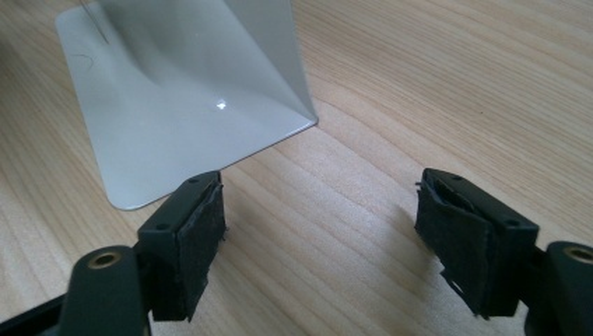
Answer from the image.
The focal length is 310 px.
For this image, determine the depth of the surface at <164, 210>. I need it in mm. 67mm
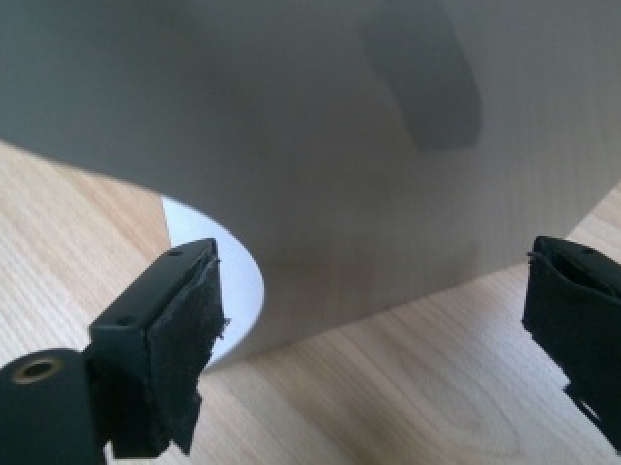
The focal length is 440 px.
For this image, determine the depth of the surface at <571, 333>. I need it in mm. 72mm
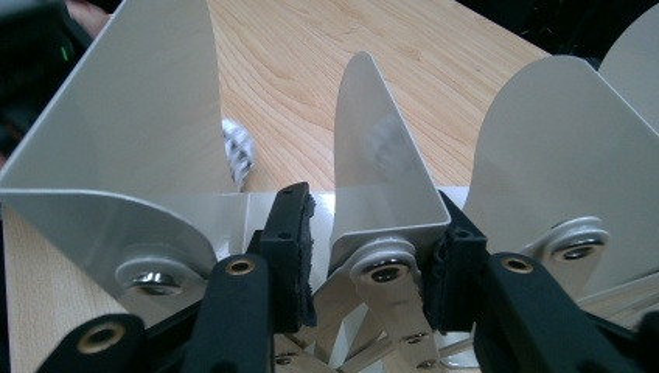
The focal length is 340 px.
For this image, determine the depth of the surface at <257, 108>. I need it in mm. 329mm
